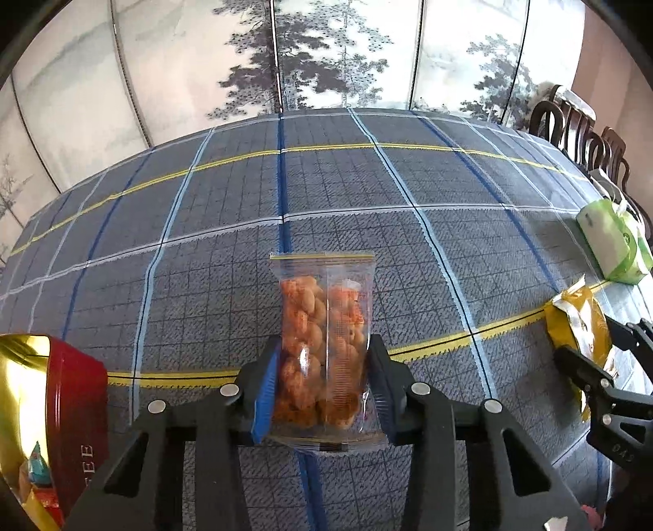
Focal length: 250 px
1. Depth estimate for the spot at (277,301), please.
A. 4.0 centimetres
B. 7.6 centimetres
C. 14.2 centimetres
C
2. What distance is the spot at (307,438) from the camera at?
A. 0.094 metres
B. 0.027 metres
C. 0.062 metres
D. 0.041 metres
A
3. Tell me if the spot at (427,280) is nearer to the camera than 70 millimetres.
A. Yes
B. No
B
